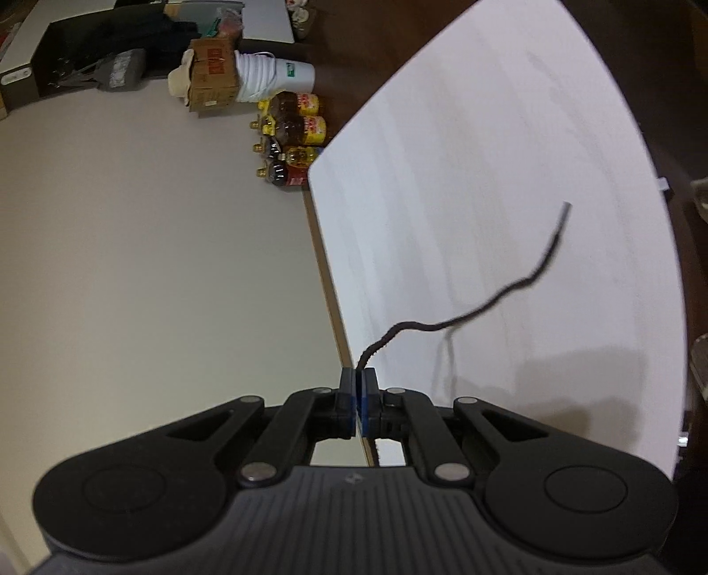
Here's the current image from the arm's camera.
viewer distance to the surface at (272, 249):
69.6in.
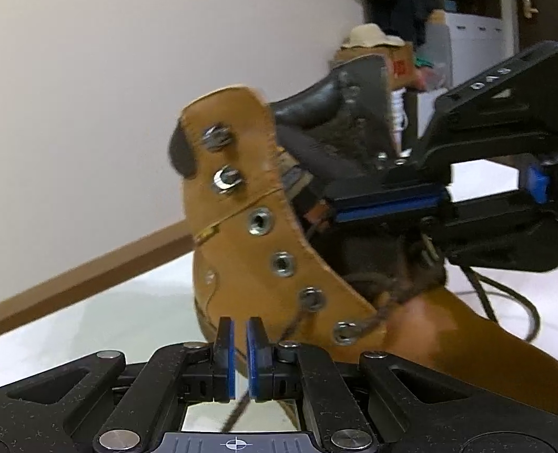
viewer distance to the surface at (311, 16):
75.1in.
